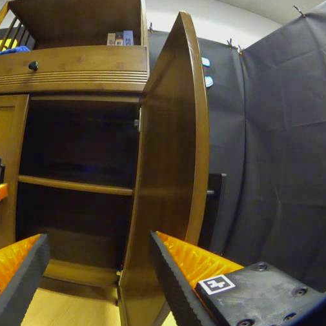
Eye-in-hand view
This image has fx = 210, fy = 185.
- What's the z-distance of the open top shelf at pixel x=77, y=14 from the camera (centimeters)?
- Its depth is about 64.2 centimeters.
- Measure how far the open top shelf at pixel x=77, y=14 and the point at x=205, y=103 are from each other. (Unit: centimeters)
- The distance is about 92.2 centimeters.
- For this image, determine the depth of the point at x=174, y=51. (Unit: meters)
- It's 0.199 meters away.
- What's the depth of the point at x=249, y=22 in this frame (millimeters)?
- The camera is 1651 millimeters from the point at x=249, y=22.
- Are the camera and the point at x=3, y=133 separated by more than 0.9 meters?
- No
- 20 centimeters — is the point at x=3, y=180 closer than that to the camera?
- No
